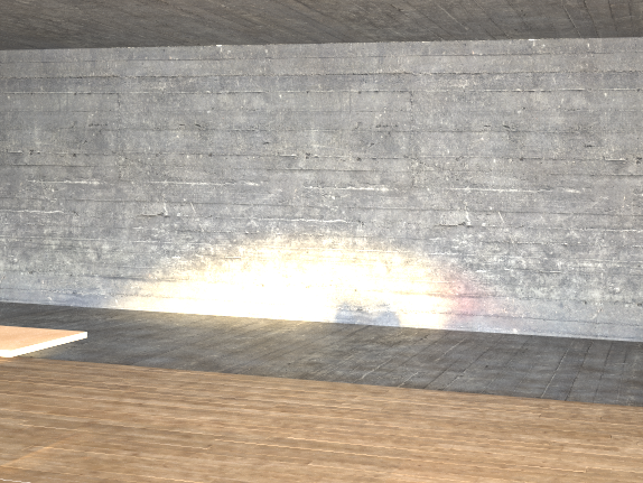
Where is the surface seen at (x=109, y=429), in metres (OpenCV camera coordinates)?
(-1.02, 0.90, 4.91)

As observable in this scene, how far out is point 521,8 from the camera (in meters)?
7.04

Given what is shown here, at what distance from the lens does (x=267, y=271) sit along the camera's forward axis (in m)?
9.45

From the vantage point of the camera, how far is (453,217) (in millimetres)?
8833

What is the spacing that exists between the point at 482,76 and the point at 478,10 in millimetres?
1533

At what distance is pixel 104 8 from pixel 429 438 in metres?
4.47

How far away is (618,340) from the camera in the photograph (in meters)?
8.41

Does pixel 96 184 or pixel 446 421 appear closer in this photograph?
pixel 446 421

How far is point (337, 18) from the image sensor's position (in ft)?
25.3

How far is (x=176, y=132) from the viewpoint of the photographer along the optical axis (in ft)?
31.8

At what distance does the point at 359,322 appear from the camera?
30.1ft

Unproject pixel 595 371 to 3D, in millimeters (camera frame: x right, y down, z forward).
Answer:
(1939, 918, 6983)

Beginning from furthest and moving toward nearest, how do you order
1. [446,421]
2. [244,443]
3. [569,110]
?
[569,110] > [446,421] > [244,443]

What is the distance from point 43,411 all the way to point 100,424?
1.39 feet

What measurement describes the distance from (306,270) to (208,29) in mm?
2401

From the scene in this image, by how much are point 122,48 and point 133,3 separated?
2.57 meters

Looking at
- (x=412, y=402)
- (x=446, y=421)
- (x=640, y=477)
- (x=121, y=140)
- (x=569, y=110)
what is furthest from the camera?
(x=121, y=140)

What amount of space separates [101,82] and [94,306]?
7.35 feet

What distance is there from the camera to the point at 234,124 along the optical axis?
9484 millimetres

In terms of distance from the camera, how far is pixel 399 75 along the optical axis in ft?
29.3

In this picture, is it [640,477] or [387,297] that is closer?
[640,477]

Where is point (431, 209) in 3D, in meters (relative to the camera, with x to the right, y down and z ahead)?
(1.00, -0.29, 8.89)

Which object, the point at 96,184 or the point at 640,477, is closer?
the point at 640,477
